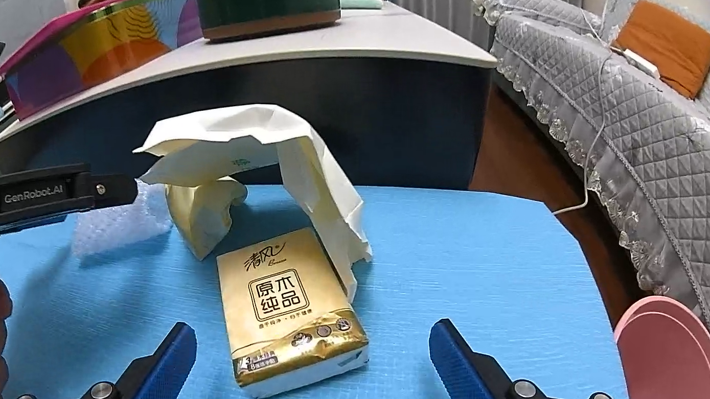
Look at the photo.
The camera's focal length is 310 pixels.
Query: Find a blue mat. Give the pixel, then the depth in centimeters.
Result: (440, 265), 16.8 cm
Query: At which pixel can you see the gold tissue packet, and how far away, in centimeters?
Result: (294, 317), 12.5 cm
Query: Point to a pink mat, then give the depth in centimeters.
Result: The camera can't see the pink mat from here.
